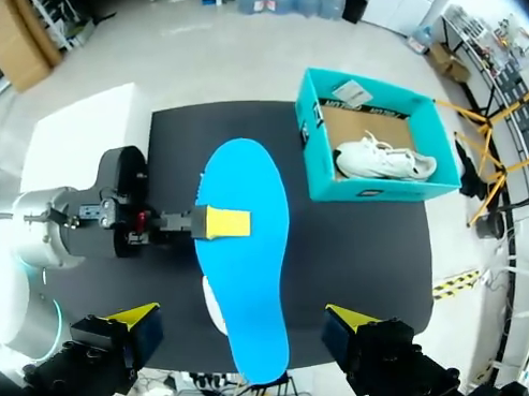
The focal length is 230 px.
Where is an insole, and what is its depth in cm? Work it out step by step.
Position in the image: (246, 265)
Edge pixels: (199, 262), (282, 261)
Span in pixels = sqrt((282 - 199)^2 + (262 - 261)^2) = 83 px
True span ≈ 7.7 cm
Depth = focal length * true span / span in pixels = 230 * 7.7 / 83 = 21.3 cm
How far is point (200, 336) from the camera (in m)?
0.490
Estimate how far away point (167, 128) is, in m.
0.558
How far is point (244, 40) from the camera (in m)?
1.505
